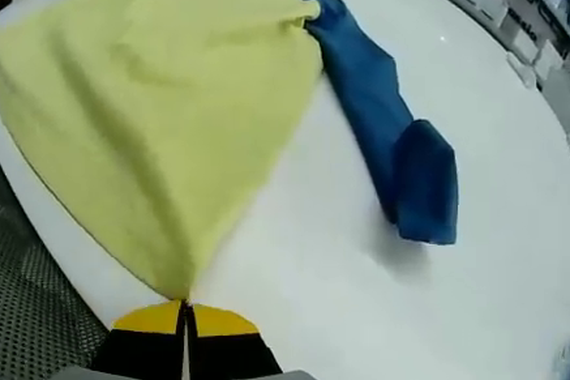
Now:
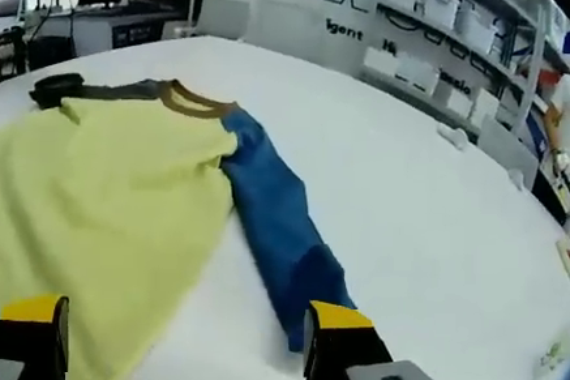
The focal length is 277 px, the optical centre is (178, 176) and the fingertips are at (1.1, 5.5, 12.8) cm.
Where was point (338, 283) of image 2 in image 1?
[448, 164]
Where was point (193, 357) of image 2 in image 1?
[291, 232]
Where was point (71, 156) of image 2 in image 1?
[131, 20]
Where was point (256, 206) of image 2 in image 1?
[347, 74]
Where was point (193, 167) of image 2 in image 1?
[275, 25]
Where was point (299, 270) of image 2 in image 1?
[399, 149]
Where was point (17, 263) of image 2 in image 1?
[72, 122]
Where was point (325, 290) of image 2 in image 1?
[434, 170]
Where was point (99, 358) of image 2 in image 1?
[176, 226]
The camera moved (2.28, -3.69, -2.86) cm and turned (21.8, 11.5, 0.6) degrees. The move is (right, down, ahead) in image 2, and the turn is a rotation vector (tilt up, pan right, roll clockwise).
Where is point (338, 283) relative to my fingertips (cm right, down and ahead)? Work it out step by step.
Same point in image 1: (448, 164)
Lens distortion: too large to triangulate
Estimated depth ≈ 14.9 cm
Right of the camera ≈ 10.4 cm
Down from the camera ≈ 7.0 cm
Offset = (right, down, depth) − fingertips = (10.4, 7.0, 14.9) − (1.1, 5.5, 12.8) = (9.3, 1.5, 2.1) cm
Is that point where the fingertips would close? no
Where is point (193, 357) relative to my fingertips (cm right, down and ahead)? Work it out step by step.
Same point in image 1: (291, 232)
Lens distortion: too large to triangulate
Estimated depth ≈ 14.9 cm
Right of the camera ≈ 1.0 cm
Down from the camera ≈ 11.6 cm
Offset = (right, down, depth) − fingertips = (1.0, 11.6, 14.9) − (1.1, 5.5, 12.8) = (-0.1, 6.1, 2.1) cm
Is that point where the fingertips would close? no
